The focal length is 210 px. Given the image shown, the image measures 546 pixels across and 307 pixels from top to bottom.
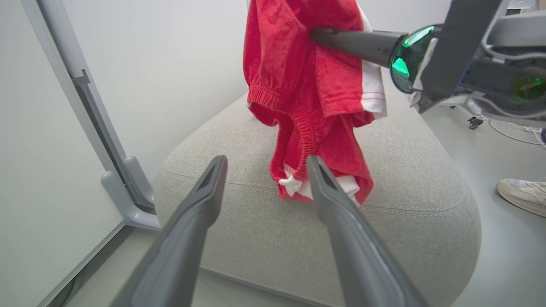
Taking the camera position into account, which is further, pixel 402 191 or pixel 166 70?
pixel 166 70

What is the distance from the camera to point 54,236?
44.7 cm

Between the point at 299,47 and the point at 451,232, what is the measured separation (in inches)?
11.15

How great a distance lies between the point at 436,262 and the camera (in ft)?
0.829

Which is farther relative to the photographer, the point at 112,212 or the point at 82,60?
the point at 112,212

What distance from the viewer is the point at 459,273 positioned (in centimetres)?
25.8

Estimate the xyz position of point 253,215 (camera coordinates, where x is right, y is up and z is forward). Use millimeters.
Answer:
(-30, -104, 318)

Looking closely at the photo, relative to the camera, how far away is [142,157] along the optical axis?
67.4cm

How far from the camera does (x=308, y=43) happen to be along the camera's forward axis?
0.643ft

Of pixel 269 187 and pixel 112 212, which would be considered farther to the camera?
pixel 112 212

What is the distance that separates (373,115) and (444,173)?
210mm

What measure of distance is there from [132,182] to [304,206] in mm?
599

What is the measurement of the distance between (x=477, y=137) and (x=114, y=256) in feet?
5.304

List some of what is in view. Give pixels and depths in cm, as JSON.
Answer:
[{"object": "red shorts", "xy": [298, 85], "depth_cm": 20.6}]

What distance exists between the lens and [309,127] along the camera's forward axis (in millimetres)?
204

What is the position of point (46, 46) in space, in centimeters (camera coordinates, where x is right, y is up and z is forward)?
(-48.0, 21.2, 40.8)

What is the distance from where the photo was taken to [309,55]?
0.201 meters

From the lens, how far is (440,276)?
0.845 feet
